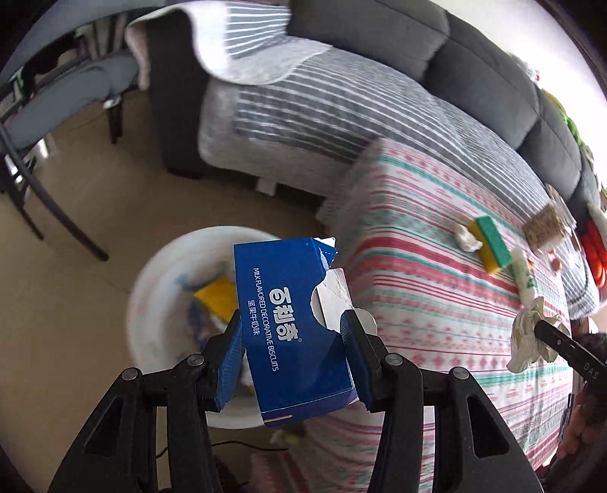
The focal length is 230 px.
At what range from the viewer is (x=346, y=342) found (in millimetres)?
102

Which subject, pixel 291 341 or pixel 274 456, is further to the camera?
pixel 274 456

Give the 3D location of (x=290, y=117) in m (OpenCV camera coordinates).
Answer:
(-0.011, -0.271, 0.400)

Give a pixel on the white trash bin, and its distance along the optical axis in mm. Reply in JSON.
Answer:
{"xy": [159, 288], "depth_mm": 209}

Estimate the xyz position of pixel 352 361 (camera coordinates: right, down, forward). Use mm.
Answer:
(24, 46, 92)

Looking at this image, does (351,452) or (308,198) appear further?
(308,198)

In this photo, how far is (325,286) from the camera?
0.126 m

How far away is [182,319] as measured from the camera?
25.0 centimetres

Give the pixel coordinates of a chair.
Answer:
(45, 113)

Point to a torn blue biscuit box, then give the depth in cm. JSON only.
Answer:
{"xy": [292, 329], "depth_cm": 11.1}

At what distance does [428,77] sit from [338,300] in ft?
3.182

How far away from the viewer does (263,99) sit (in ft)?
1.230

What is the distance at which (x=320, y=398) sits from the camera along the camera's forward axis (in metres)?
0.093

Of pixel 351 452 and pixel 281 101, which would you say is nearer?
pixel 351 452

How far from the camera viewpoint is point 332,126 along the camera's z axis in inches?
15.63

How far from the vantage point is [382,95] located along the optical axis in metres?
0.362

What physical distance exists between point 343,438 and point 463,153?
21.31 inches

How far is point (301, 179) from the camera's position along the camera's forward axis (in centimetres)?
52.5

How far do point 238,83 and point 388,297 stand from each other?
0.434m

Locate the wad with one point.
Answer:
[530,333]

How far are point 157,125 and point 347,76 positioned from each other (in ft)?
1.646
